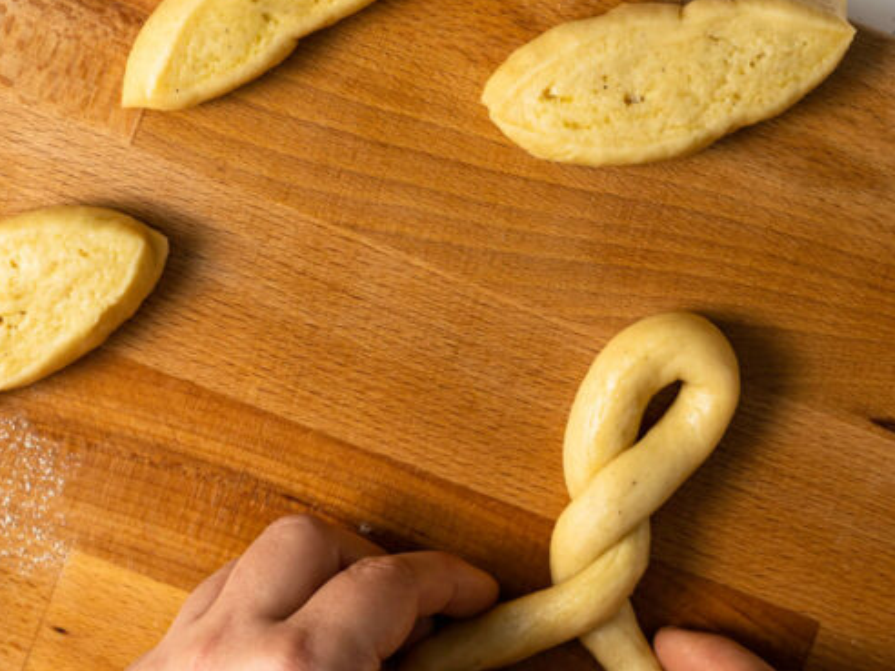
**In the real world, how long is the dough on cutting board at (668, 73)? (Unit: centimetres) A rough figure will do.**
Along its longest axis, the dough on cutting board at (668, 73) measures 9 cm.

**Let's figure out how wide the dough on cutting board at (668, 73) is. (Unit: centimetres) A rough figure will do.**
The estimated width of the dough on cutting board at (668, 73) is 4 cm.

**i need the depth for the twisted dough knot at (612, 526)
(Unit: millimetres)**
Along the camera's viewing axis, the twisted dough knot at (612, 526) is 534 mm out.

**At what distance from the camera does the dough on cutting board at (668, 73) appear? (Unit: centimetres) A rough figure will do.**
The camera sees the dough on cutting board at (668, 73) at a depth of 54 cm.

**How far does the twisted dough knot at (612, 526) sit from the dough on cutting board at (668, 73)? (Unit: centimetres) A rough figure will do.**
The distance separating the dough on cutting board at (668, 73) and the twisted dough knot at (612, 526) is roughly 12 cm.

